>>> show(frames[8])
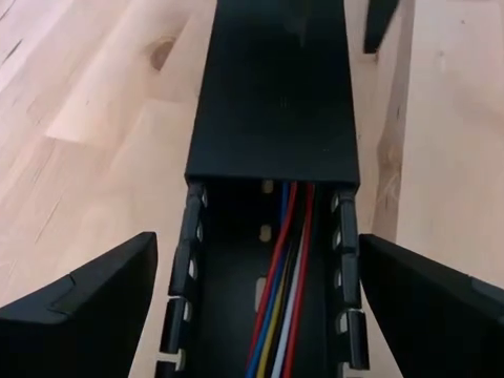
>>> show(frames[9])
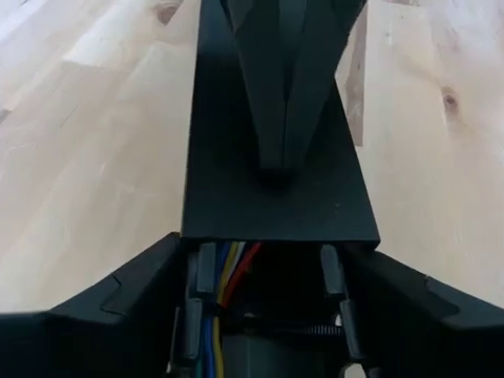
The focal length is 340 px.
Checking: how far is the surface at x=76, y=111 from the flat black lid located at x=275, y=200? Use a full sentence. The distance separating the surface at x=76, y=111 and the flat black lid located at x=275, y=200 is roughly 12.4 centimetres.
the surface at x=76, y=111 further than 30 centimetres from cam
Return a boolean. false
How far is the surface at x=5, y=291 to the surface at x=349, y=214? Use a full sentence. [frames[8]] As the crow flies, the surface at x=5, y=291 to the surface at x=349, y=214 is 13.5 centimetres.
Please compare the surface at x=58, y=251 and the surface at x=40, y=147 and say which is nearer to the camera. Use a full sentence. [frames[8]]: Of the surface at x=58, y=251 and the surface at x=40, y=147, the one in front from the camera's view is the surface at x=58, y=251.
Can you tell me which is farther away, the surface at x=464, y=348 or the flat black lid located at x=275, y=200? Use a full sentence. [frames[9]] Between the surface at x=464, y=348 and the flat black lid located at x=275, y=200, the greater distance from the camera belongs to the flat black lid located at x=275, y=200.
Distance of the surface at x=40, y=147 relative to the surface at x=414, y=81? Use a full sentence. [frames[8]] The actual distance between the surface at x=414, y=81 and the surface at x=40, y=147 is close to 19.1 centimetres.
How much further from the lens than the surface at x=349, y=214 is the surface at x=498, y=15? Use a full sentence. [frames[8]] The range offset of the surface at x=498, y=15 beyond the surface at x=349, y=214 is 10.1 centimetres.
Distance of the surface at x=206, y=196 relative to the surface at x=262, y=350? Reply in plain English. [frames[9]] Straight-line distance, the surface at x=262, y=350 to the surface at x=206, y=196: 4.7 centimetres.
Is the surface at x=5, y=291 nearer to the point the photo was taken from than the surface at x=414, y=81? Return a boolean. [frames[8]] true
